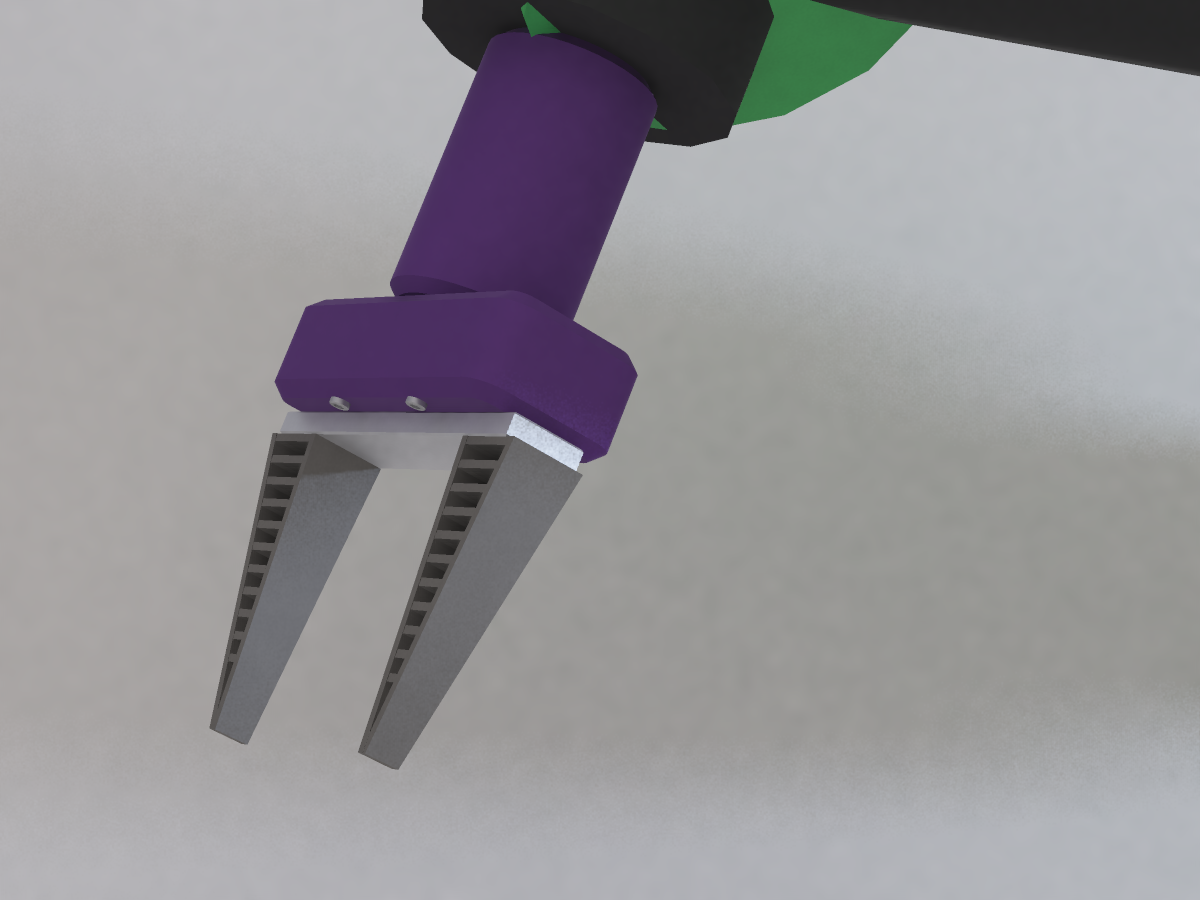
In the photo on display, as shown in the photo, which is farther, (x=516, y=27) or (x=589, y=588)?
(x=589, y=588)

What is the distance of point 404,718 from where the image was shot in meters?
0.756

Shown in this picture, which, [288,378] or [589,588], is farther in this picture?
[589,588]

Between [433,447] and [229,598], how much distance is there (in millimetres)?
189

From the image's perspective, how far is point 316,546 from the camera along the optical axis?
32.44 inches

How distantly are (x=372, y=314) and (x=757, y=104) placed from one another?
4.47 inches

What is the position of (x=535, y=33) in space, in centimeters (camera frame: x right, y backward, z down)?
(-1.5, -80.7, -9.7)

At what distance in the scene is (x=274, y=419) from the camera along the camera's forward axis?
1.002 m

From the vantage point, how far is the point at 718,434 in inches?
39.19

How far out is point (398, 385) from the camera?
0.783 m

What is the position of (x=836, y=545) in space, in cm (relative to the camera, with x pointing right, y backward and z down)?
(6.6, -97.1, 2.7)

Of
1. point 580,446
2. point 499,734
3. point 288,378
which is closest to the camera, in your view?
point 580,446

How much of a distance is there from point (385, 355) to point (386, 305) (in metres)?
0.016

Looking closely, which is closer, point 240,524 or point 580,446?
point 580,446

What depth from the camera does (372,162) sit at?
1061 mm

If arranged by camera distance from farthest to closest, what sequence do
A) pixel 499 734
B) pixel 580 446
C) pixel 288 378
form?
pixel 499 734 > pixel 288 378 > pixel 580 446

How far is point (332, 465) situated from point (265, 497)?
0.020m

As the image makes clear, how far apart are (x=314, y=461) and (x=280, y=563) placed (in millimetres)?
26

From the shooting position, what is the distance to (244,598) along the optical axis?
32.40 inches

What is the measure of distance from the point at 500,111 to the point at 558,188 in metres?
0.023

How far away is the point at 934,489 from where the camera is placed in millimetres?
982

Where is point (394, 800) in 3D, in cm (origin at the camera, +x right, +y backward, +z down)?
(-5.5, -92.4, 9.4)

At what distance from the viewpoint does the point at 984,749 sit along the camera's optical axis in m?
0.929
